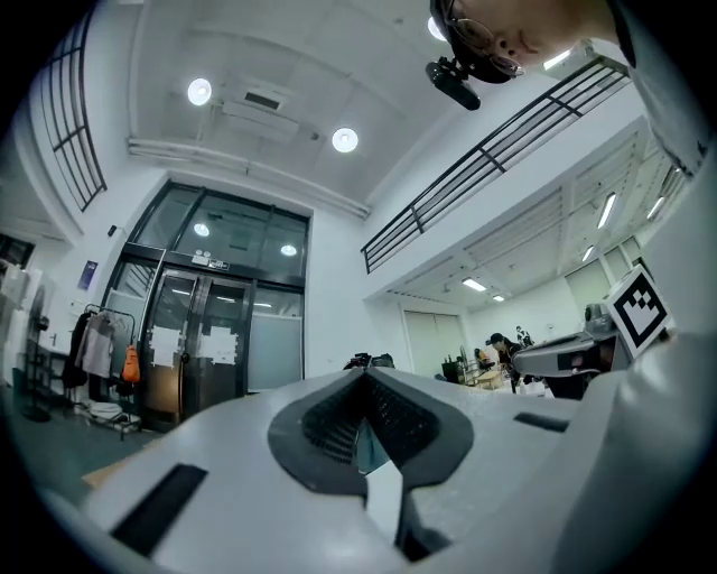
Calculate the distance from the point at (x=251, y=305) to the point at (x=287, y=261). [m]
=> ~1.2 m.
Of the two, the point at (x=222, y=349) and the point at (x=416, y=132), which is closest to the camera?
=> The point at (x=222, y=349).
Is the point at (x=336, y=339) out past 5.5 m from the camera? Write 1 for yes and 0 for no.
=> 0
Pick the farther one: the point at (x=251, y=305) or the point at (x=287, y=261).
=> The point at (x=287, y=261).
